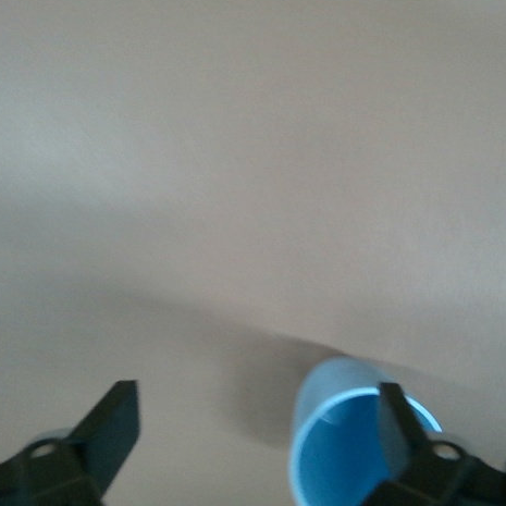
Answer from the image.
The lateral and vertical move bringing the gripper in line with the blue cup is 4.1 cm to the right and 6.9 cm down.
Measured along the approach axis, the fingertips are short of the blue cup by 7.2 cm.
